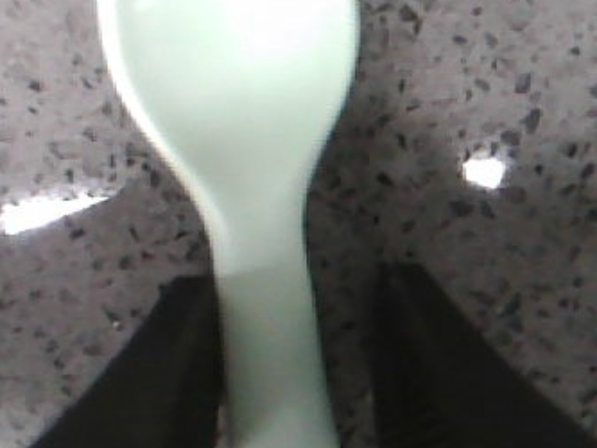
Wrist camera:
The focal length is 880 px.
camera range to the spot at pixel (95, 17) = 11.8 cm
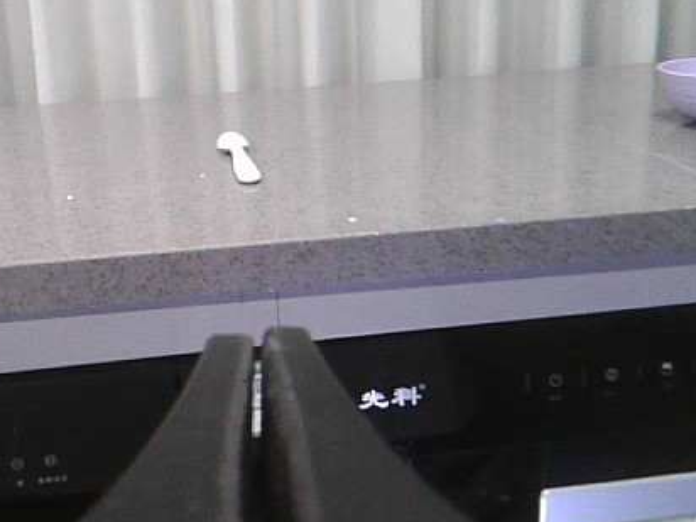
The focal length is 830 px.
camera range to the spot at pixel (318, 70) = 120.4 cm
